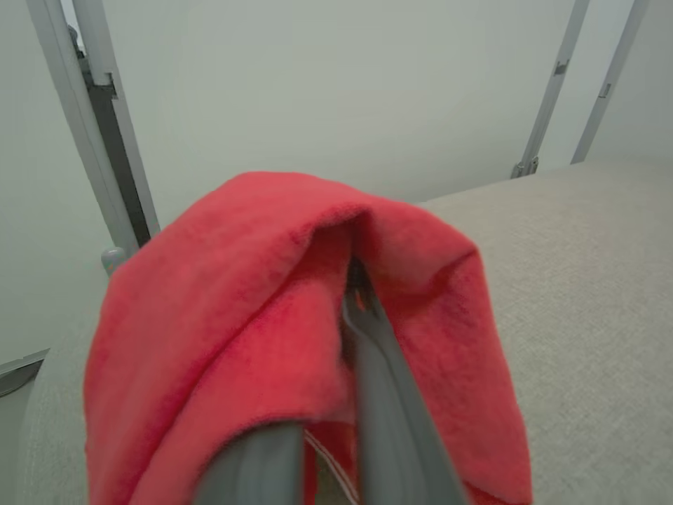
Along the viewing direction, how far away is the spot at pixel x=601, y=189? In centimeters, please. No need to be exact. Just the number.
50
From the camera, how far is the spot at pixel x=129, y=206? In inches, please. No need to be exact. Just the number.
21
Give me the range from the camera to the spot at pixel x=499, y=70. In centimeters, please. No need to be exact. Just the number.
78
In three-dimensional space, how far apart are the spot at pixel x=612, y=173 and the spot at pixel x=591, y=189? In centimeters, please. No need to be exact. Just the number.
12
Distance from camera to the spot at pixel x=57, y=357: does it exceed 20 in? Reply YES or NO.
NO
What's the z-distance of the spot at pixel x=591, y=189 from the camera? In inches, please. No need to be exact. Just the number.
19
